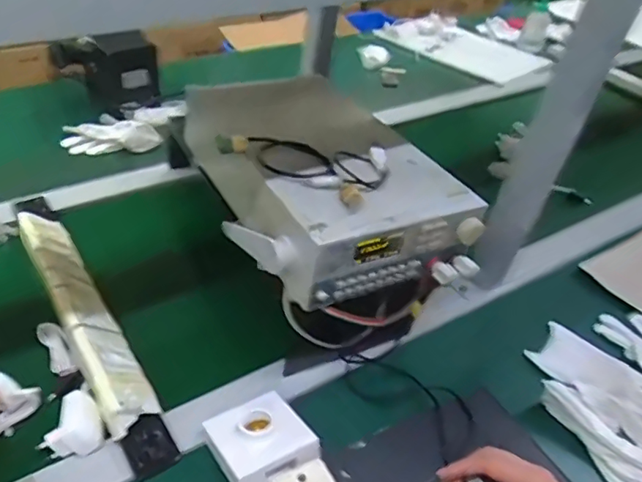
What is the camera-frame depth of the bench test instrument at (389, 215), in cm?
65.9
